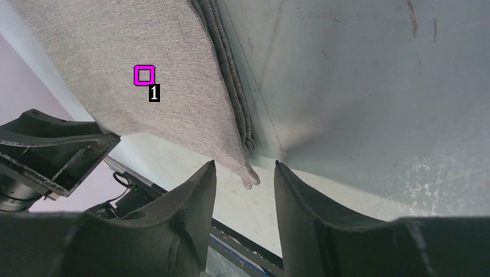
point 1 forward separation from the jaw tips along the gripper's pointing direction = 7.4 cm.
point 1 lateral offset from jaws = Left 7.5 cm.
